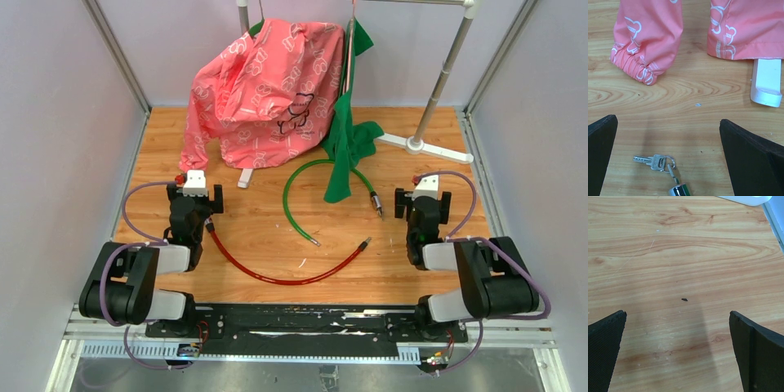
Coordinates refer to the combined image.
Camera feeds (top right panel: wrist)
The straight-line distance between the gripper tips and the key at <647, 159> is 83 millimetres.
